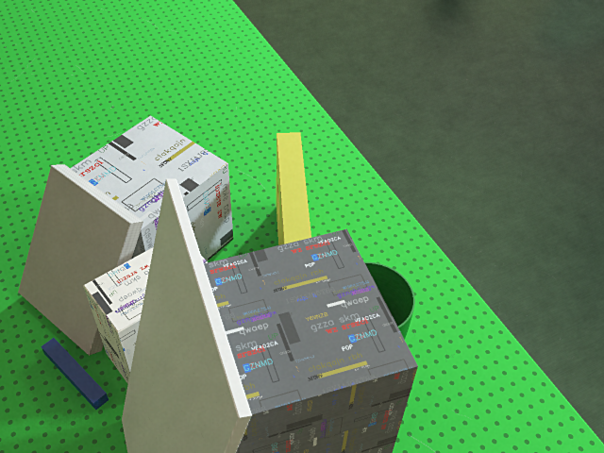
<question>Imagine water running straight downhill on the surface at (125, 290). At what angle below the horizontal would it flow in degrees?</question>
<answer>0</answer>
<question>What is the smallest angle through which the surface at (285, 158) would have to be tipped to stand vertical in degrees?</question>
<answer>90</answer>
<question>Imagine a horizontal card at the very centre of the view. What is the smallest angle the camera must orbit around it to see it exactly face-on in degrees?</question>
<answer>42</answer>
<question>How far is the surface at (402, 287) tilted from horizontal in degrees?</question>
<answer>89</answer>
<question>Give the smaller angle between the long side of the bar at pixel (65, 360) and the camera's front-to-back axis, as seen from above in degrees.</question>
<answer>49</answer>
